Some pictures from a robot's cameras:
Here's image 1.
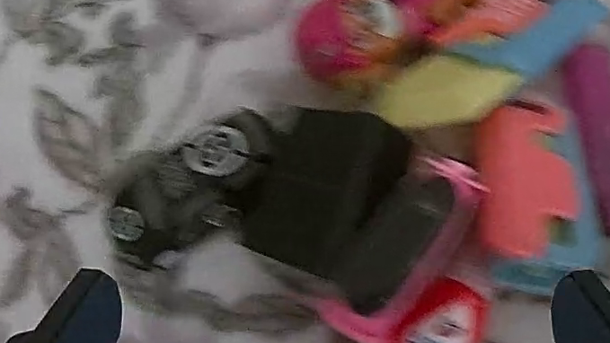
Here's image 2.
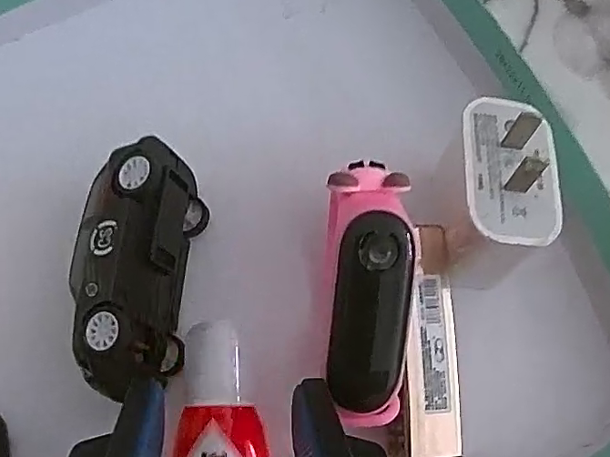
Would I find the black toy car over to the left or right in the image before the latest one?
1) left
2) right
1
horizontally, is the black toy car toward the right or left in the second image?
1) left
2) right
1
